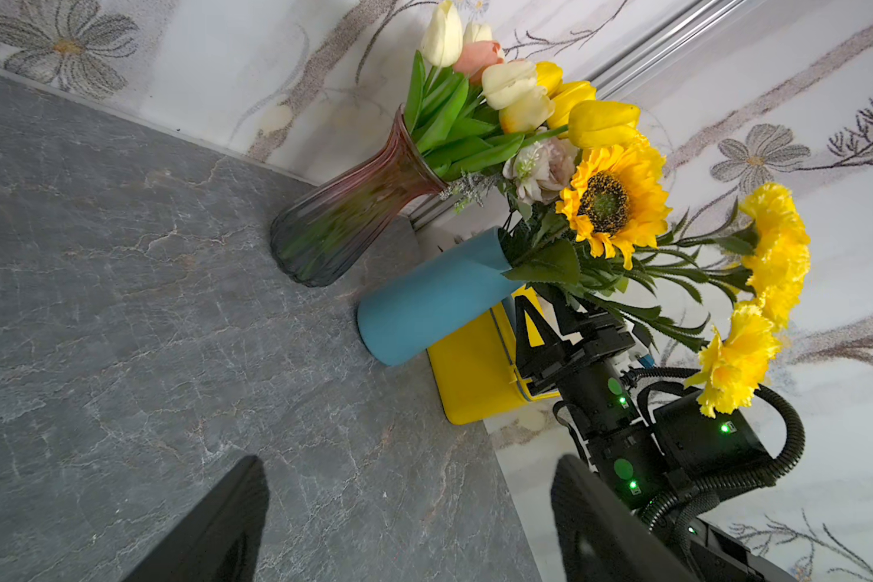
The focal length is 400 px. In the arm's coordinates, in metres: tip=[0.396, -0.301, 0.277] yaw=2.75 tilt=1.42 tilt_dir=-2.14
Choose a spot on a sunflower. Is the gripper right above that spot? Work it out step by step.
Sunflower: pixel (614, 198)
Going straight down, the gripper lands: below the image
Offset right in the image ≈ 0.161 m
Offset up in the image ≈ 0.223 m
Image right, in the arm's axes = (cos(yaw), sin(yaw)) = (cos(2.75), sin(2.75)) = (-0.924, 0.382)
Image up, in the arm's axes = (-sin(yaw), cos(yaw)) = (-0.382, -0.924)
Move = offset right × image right + offset up × image up = 0.161 × (-0.924, 0.382) + 0.223 × (-0.382, -0.924) = (-0.234, -0.145) m
Goal = tip + move = (0.396, -0.301) + (-0.234, -0.145) = (0.162, -0.446) m
Distance to move = √((-0.234)² + (-0.145)²) = 0.275 m
Lined up (within 0.02 m)? 0.275 ≥ 0.02, so no
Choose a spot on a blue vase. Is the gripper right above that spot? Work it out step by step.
Blue vase: pixel (424, 304)
Going straight down, the gripper lands: below the image
Offset right in the image ≈ 0.201 m
Offset up in the image ≈ 0.279 m
Image right, in the arm's axes = (cos(yaw), sin(yaw)) = (cos(2.75), sin(2.75)) = (-0.924, 0.382)
Image up, in the arm's axes = (-sin(yaw), cos(yaw)) = (-0.382, -0.924)
Move = offset right × image right + offset up × image up = 0.201 × (-0.924, 0.382) + 0.279 × (-0.382, -0.924) = (-0.292, -0.181) m
Goal = tip + move = (0.396, -0.301) + (-0.292, -0.181) = (0.104, -0.482) m
Distance to move = √((-0.292)² + (-0.181)²) = 0.344 m
Lined up (within 0.02 m)? 0.344 ≥ 0.02, so no
